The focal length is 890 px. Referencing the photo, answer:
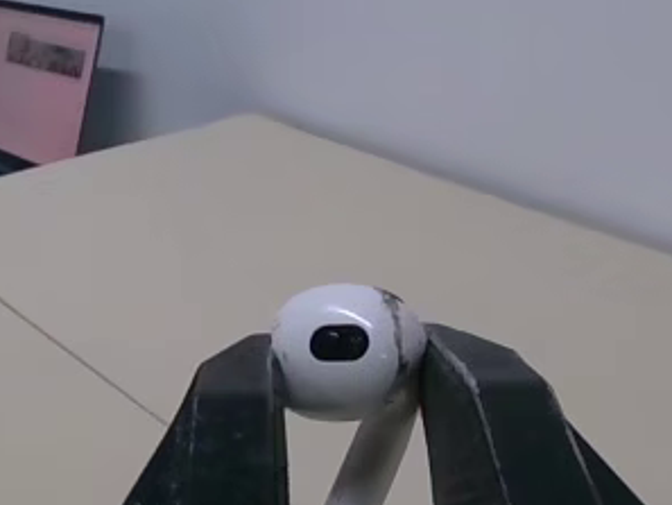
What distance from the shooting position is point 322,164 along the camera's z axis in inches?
31.79

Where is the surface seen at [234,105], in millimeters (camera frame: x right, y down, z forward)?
(-112, -160, 969)

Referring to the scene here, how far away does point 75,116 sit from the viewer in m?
1.103

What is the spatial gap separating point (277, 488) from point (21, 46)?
122.8cm

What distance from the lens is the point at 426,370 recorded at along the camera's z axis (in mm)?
97

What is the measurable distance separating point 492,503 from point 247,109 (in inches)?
35.66

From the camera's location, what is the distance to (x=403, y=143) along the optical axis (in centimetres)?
82.4

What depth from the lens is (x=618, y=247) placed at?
26.22 inches

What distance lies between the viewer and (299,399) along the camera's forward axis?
0.098 metres

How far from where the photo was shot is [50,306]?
0.554m

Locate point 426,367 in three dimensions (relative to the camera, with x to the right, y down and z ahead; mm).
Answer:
(10, 13, 97)

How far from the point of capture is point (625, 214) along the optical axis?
0.690m

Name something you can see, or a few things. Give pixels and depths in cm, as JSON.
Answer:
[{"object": "white earbud", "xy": [338, 338], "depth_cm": 9.6}]

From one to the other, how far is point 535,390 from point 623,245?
0.617 meters
